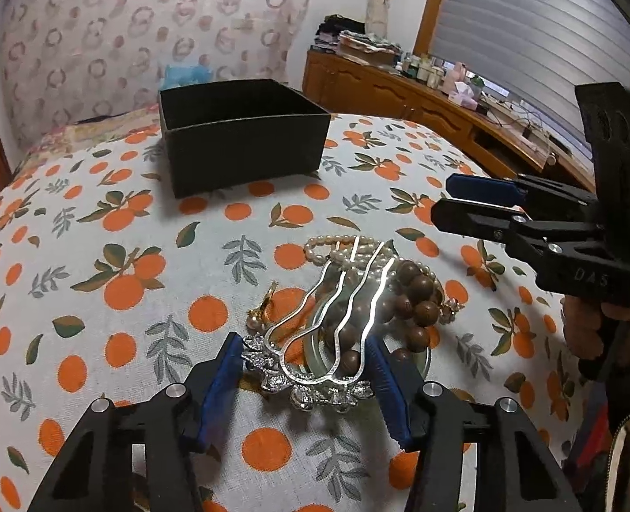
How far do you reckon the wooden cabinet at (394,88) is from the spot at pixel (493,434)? about 170 centimetres
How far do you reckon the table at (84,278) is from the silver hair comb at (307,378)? about 15 centimetres
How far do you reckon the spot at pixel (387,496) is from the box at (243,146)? about 23 centimetres
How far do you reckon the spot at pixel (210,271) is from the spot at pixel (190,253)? about 2 centimetres
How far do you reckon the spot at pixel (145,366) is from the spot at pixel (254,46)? about 220 centimetres
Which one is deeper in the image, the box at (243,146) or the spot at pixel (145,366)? the box at (243,146)
